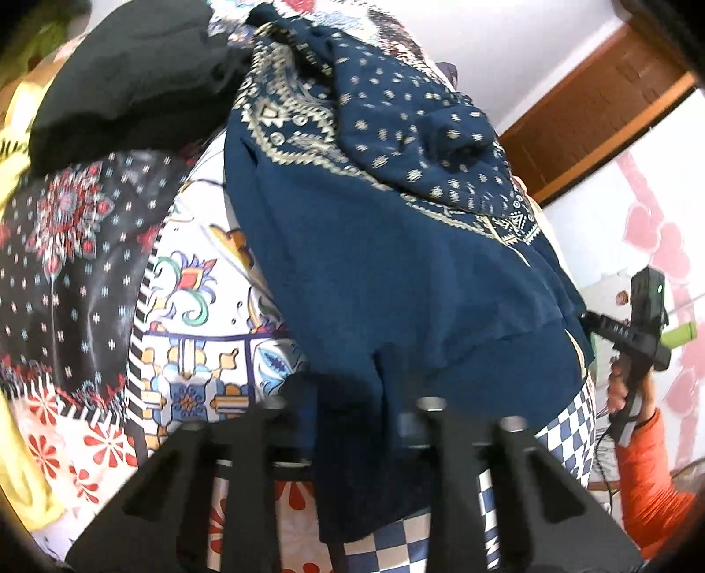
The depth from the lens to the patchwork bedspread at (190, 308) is 0.14 metres.
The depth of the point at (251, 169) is 0.16 metres.
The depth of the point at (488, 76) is 1.27 metres.
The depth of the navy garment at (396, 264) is 0.15 metres.
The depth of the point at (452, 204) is 0.22 metres.
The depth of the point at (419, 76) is 0.28 metres.
